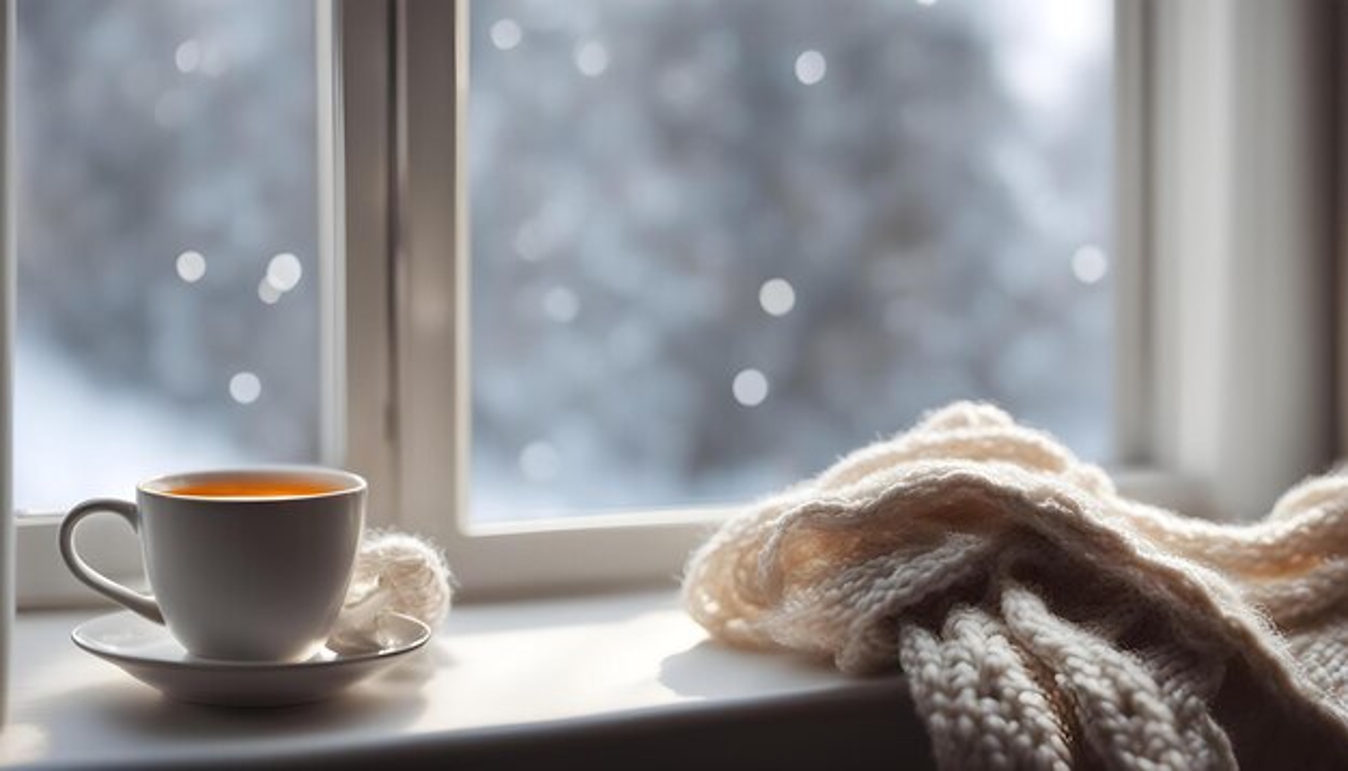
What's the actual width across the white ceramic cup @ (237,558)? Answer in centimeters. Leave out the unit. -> 7.6
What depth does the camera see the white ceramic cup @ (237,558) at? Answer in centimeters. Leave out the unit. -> 92.9
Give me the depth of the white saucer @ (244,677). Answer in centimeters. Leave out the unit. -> 92.8
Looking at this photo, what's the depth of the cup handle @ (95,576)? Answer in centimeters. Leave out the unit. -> 96.9
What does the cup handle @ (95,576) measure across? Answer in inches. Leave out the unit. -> 1.2
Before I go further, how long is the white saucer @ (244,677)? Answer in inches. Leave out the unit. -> 5.5
